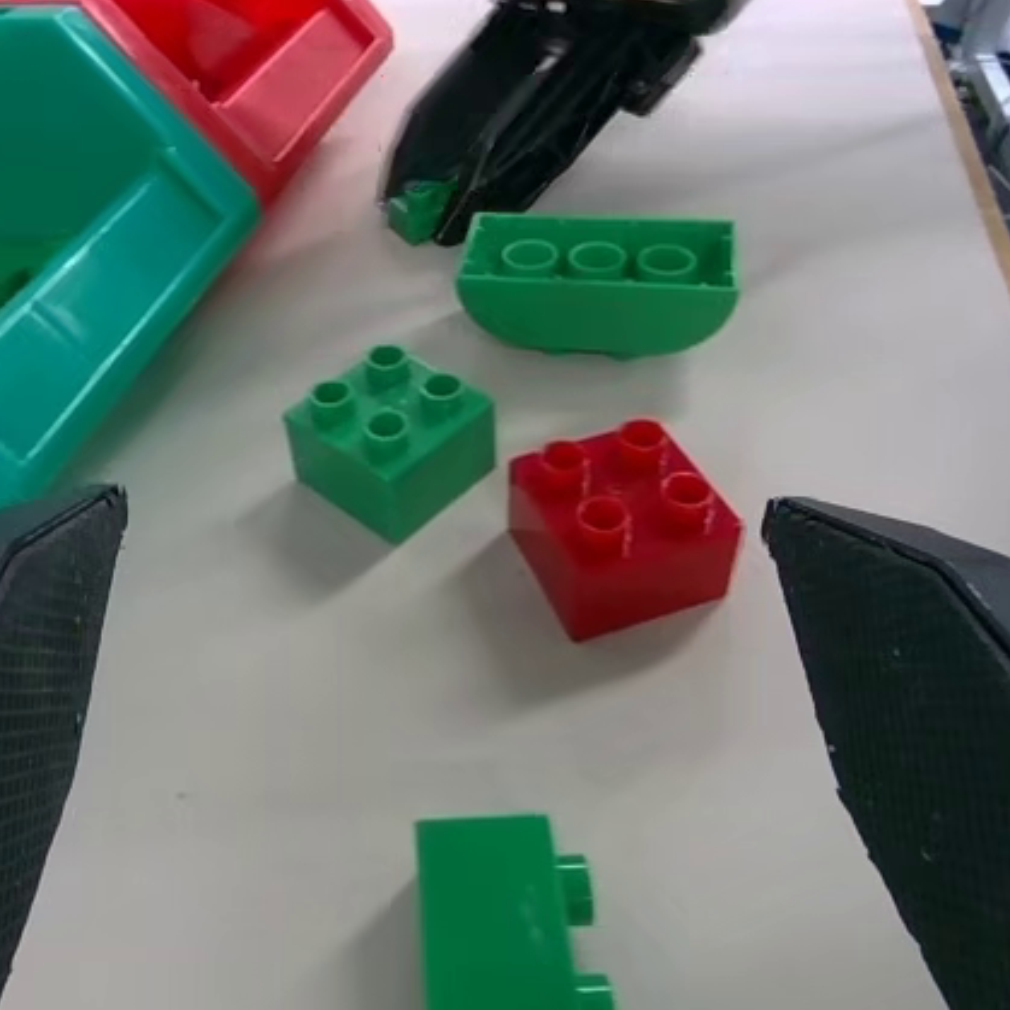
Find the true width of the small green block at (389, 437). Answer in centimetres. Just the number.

3.8

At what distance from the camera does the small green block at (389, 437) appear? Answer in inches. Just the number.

7.7

